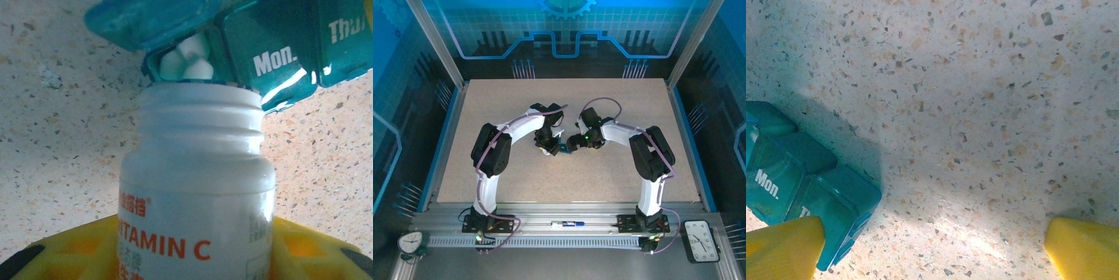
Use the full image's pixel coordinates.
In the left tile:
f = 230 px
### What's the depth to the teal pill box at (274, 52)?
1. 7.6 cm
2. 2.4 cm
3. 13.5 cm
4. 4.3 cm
1. 7.6 cm

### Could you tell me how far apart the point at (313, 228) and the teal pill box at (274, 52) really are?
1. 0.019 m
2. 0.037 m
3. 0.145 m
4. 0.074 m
3. 0.145 m

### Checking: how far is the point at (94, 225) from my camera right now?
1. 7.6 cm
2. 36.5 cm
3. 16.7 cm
1. 7.6 cm

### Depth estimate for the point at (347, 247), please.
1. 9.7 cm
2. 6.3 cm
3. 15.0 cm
2. 6.3 cm

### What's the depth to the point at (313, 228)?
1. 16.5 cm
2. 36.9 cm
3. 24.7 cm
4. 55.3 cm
1. 16.5 cm

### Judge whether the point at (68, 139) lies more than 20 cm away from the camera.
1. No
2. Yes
1. No

